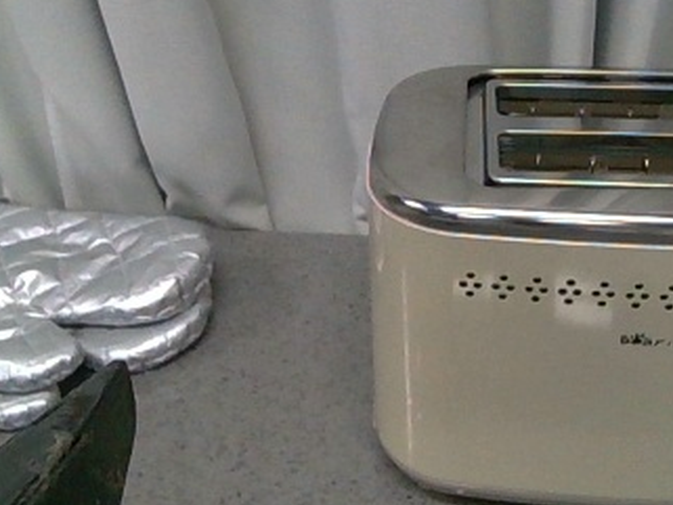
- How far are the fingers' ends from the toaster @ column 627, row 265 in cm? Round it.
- 24 cm
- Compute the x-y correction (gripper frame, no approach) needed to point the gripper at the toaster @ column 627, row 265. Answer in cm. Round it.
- 8 cm right / 12 cm down
